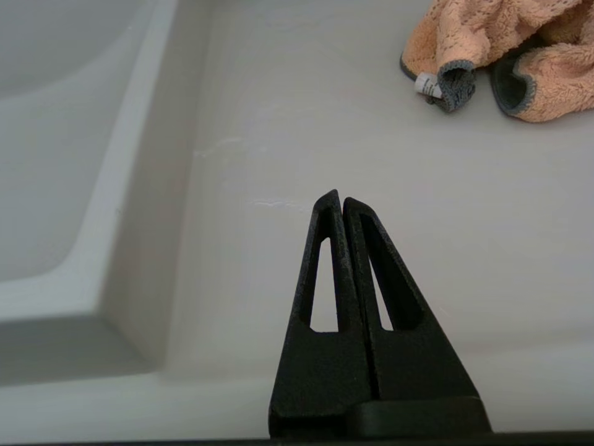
Q: What is the depth value of the surface at (180, 319)?
[A] 0.208 m
[B] 0.113 m
A: [A]
Q: Distance of the towel at (538, 56) from the lens?
[A] 0.243 m
[B] 0.435 m
A: [A]
Q: For this image, determine the depth of the surface at (85, 165).
[A] 0.305 m
[B] 0.646 m
[C] 1.370 m
A: [A]
Q: For the surface at (389, 61) and the surface at (427, 93), which is farther from the camera?
[A] the surface at (389, 61)
[B] the surface at (427, 93)
A: [A]
Q: Where along the depth axis is the surface at (450, 254), counting from the camera?
[A] 0.210 m
[B] 0.324 m
A: [A]
Q: What's the distance from my viewpoint to the surface at (204, 378)?
[A] 0.189 m
[B] 0.099 m
A: [A]
